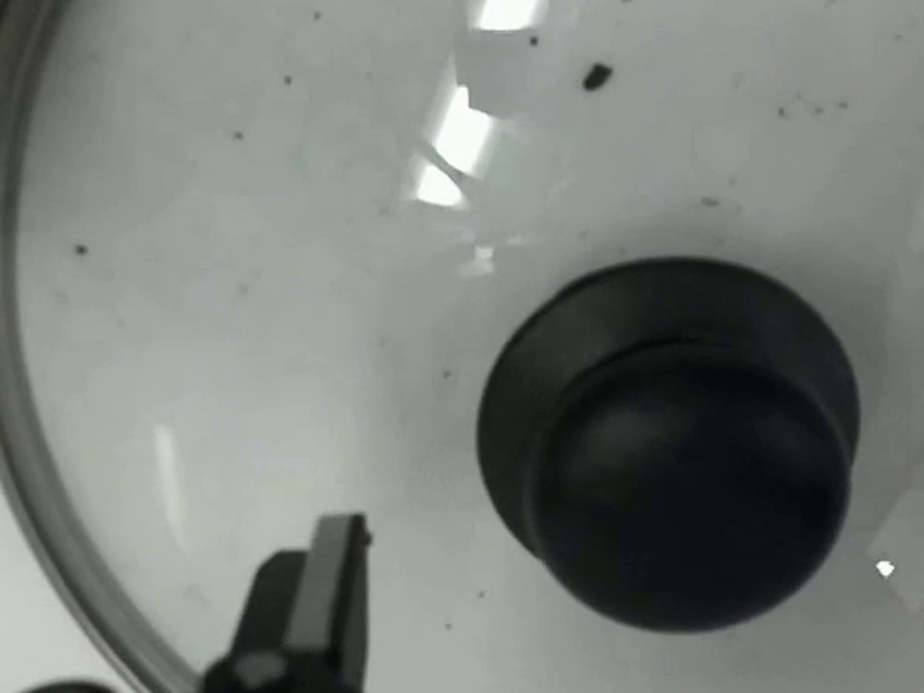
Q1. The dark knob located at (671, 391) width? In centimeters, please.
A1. It measures about 6.5 cm.

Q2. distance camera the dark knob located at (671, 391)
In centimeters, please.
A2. Roughly 17.6 cm from the viewpoint.

